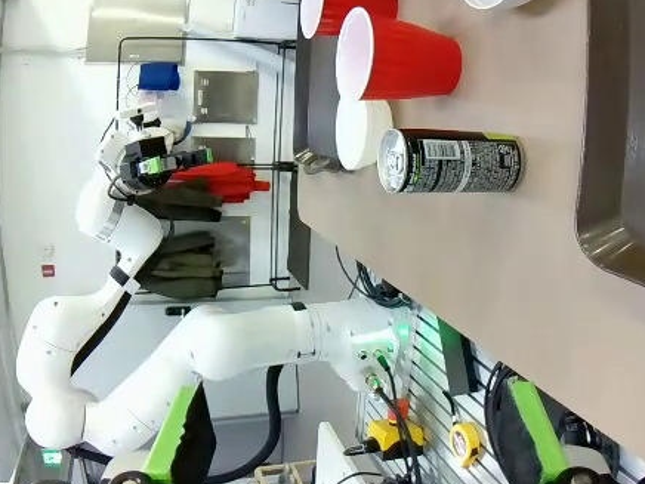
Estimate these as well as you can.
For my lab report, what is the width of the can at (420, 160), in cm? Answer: 4.8 cm
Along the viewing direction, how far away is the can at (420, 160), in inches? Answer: 15.7 in
